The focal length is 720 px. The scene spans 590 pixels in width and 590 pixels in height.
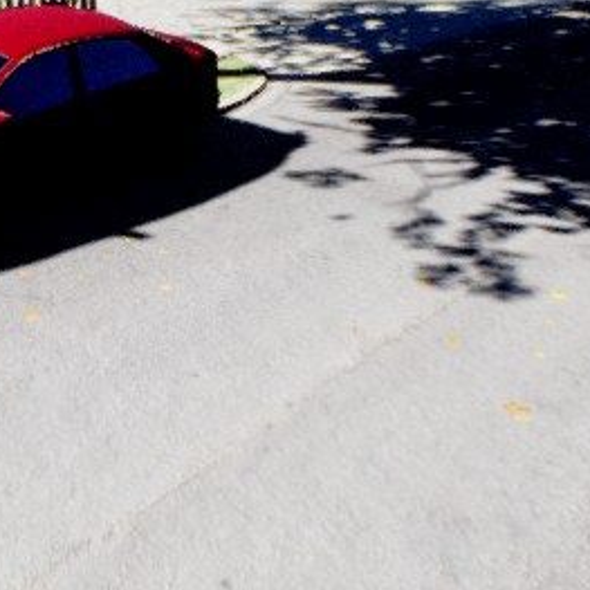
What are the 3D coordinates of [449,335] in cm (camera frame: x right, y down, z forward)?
(105, 26, 555)

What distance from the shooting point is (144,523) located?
3.77m

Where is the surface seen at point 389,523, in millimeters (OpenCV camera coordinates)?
(438, 1165, 4011)

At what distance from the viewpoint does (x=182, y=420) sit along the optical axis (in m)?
4.46

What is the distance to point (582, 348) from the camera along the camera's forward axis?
5.57 metres

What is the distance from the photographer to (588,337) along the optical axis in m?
5.71

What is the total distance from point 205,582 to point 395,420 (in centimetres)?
166

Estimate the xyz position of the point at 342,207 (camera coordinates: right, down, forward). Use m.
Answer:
(0.41, -0.89, 7.28)

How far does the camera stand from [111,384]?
4653 millimetres

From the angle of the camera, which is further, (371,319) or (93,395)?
(371,319)

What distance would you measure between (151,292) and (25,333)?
3.50 feet

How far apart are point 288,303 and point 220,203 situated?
1.91 metres

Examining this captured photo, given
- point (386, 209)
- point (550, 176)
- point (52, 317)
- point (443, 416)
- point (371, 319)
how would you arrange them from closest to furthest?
point (443, 416) → point (52, 317) → point (371, 319) → point (386, 209) → point (550, 176)

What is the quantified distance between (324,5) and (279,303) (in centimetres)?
1310

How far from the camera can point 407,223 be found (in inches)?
279

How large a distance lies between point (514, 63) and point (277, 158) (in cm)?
601

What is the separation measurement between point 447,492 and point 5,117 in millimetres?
4289

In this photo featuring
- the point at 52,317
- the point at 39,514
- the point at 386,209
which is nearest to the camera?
the point at 39,514

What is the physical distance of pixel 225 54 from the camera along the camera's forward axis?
12.0 metres

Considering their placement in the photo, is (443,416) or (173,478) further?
(443,416)

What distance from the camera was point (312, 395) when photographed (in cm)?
480

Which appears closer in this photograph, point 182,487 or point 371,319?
point 182,487

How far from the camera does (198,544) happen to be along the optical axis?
3.72 m
